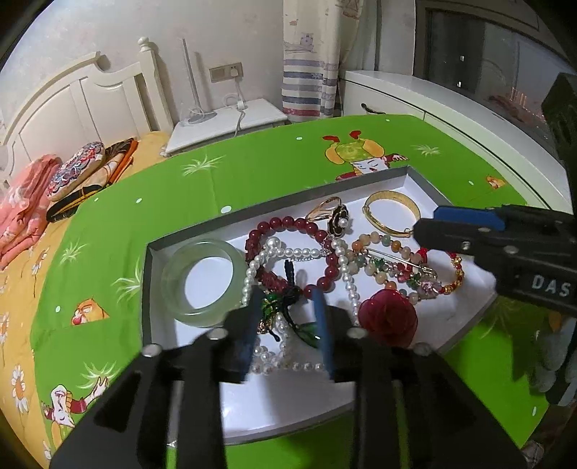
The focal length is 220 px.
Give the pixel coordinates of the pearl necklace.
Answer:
(343, 267)

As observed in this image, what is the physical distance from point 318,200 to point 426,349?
0.170 metres

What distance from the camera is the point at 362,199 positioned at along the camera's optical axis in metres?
0.228

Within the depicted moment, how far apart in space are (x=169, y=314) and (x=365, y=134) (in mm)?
389

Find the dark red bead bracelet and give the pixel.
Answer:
[289, 224]

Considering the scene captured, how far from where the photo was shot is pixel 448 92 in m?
0.497

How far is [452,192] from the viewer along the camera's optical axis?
0.235 metres

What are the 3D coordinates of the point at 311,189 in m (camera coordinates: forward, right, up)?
(0.203, 0.022, 0.045)

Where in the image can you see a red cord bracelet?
(453, 267)

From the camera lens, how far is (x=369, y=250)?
7.33 inches

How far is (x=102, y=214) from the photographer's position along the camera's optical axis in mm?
270

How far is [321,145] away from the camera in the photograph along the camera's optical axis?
0.324 m

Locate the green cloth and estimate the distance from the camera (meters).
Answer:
[252,173], 0.284 meters

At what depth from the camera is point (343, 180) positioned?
0.208 m

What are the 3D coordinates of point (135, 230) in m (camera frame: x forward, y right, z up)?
(0.235, -0.193, 0.008)

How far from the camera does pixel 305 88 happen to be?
0.800 meters

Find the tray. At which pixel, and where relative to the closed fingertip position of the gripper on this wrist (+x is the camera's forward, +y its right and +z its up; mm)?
(152,274), offset (34, -117, 3)

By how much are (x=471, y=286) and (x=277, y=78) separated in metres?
1.293

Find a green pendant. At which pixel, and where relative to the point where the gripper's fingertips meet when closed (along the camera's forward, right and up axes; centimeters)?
(289, 307), offset (3.1, 0.1, -1.8)

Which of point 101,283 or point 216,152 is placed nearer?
point 101,283

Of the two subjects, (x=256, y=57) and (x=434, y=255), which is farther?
(x=256, y=57)

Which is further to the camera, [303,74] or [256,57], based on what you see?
[256,57]

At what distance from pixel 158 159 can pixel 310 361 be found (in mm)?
926
